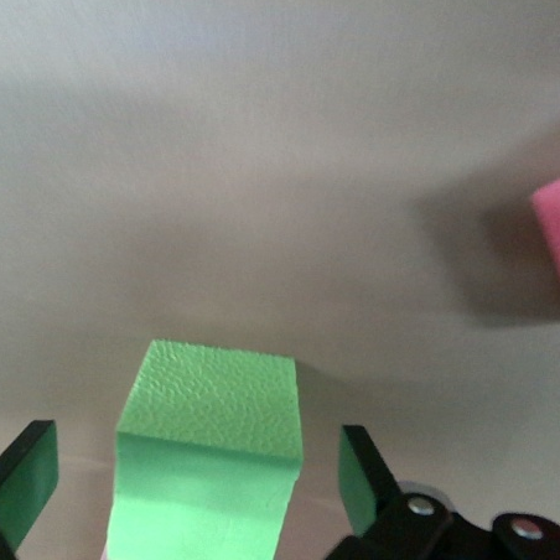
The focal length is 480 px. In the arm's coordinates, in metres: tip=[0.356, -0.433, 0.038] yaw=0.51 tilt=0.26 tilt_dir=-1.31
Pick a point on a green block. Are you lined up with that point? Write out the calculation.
Green block: pixel (207, 461)
Where the gripper would land: (199, 449)
Error right in the image: about 0.004 m
Error up in the image: about 0.005 m (measured in the arm's xy plane; from this camera angle, the point appears below the landing spot)
Image right, in the arm's axes = (cos(yaw), sin(yaw)) = (cos(0.51), sin(0.51)) = (0.873, 0.488)
Image up, in the arm's axes = (-sin(yaw), cos(yaw)) = (-0.488, 0.873)
Move = error right * image right + error up * image up = 0.004 * (0.873, 0.488) + 0.005 * (-0.488, 0.873) = (0.001, 0.006) m
Goal = tip + move = (0.356, -0.433) + (0.001, 0.006) = (0.357, -0.427) m
Distance to move = sqrt(0.001^2 + 0.006^2) = 0.006 m
Lined up (within 0.02 m)? 0.006 < 0.02, so yes
